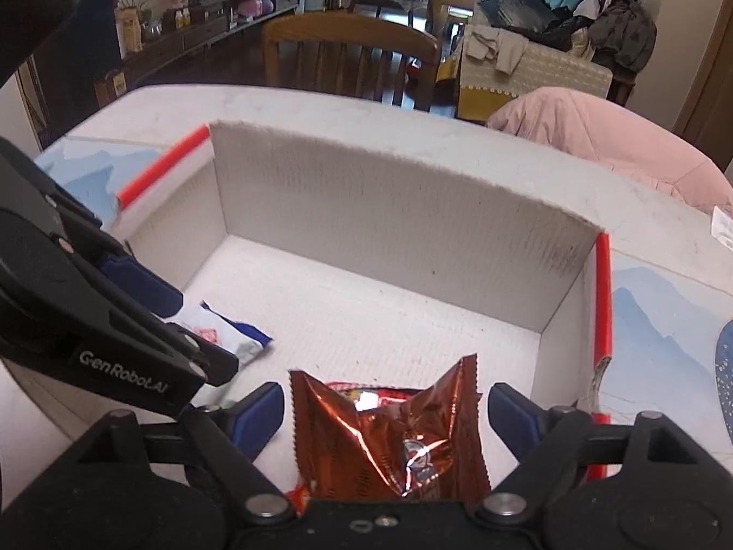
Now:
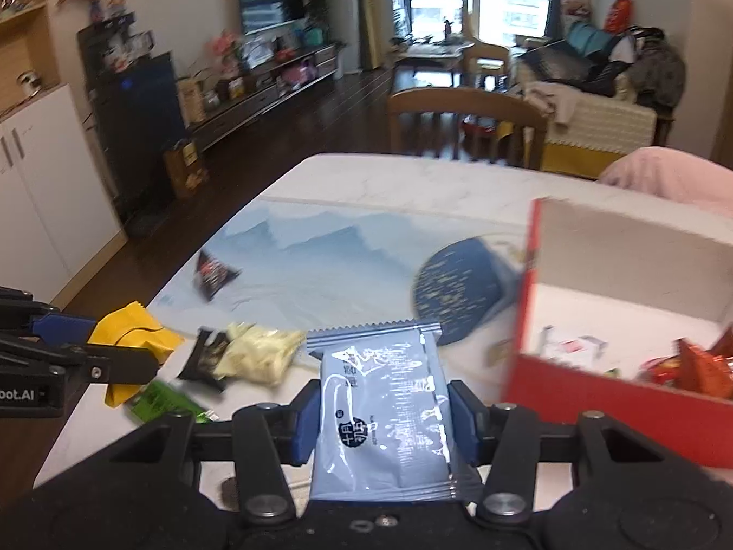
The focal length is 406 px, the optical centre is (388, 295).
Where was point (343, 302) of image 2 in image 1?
hidden
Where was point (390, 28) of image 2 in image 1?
out of view
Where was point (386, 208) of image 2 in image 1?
[154, 143]
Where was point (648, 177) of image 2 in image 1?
[545, 123]
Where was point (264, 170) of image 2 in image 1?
hidden
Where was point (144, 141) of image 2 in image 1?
[75, 71]
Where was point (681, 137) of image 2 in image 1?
[641, 105]
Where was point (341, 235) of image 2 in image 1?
[93, 176]
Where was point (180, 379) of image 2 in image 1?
out of view
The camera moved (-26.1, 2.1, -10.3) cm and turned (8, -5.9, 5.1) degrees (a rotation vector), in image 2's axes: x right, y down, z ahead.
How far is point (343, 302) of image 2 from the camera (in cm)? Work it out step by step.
In image 1: hidden, so can't triangulate
Depth by eye ≈ 43.7 cm
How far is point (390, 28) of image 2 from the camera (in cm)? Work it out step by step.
In image 1: out of view, so can't triangulate
Depth by eye ≈ 414.9 cm
